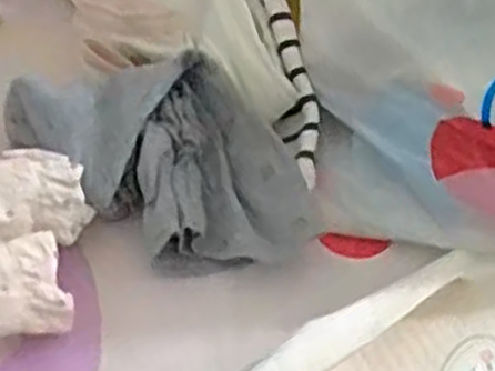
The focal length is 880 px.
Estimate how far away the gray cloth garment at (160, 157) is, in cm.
59.3
